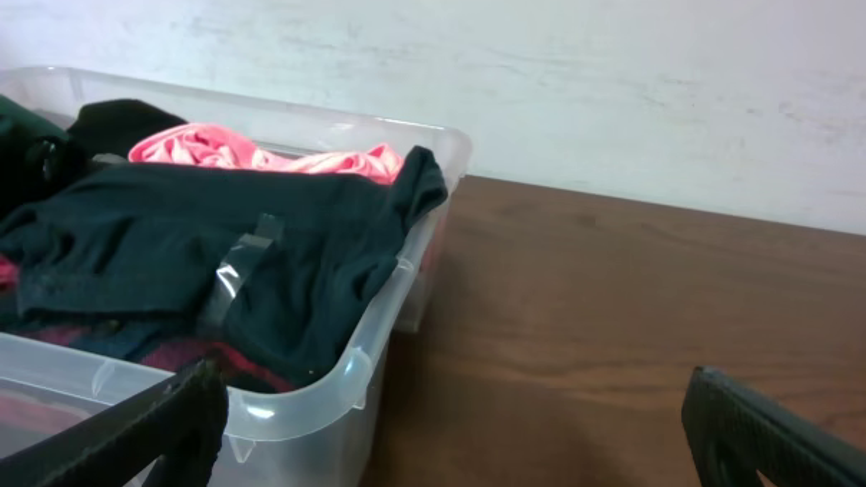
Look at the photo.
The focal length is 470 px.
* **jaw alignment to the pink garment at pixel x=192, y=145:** Left 6 inches, then up 0 inches
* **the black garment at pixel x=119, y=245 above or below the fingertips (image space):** Above
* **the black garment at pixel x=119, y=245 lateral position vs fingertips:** Left 6 inches
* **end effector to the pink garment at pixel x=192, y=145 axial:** 8 inches
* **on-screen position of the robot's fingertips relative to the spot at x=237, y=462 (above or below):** Above
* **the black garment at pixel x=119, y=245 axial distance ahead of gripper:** 4 inches
